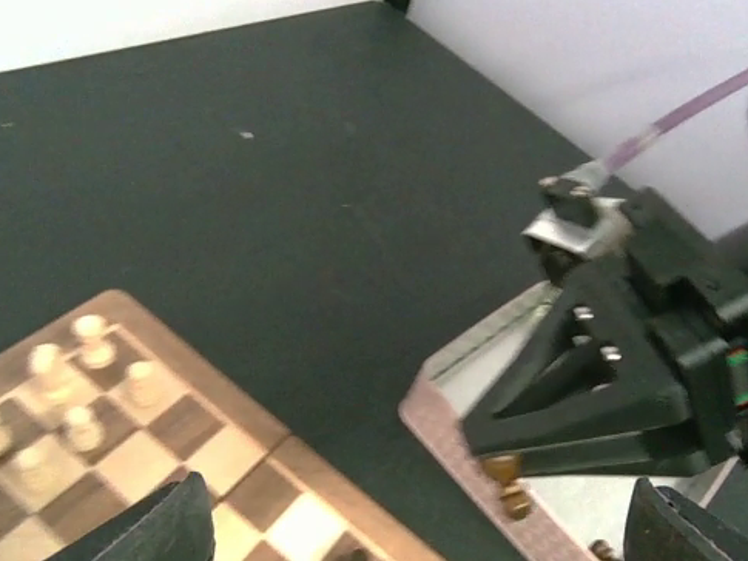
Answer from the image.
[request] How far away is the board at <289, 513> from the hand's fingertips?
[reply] 0.237m
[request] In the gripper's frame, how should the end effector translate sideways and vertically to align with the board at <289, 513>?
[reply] 0.069m left / 0.158m down
